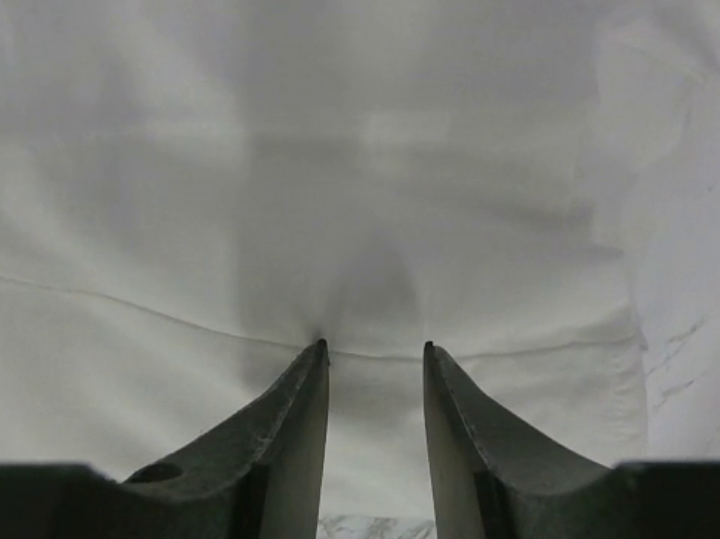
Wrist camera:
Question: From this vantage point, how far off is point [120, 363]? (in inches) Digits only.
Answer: 6.4

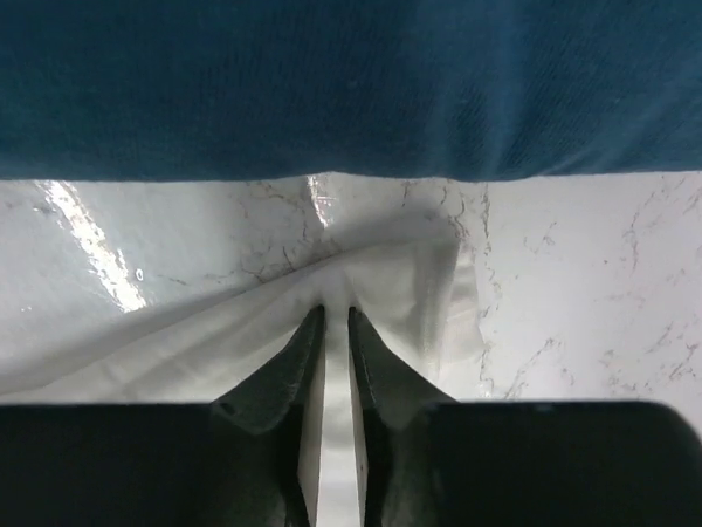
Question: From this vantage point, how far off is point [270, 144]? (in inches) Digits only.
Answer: 2.1

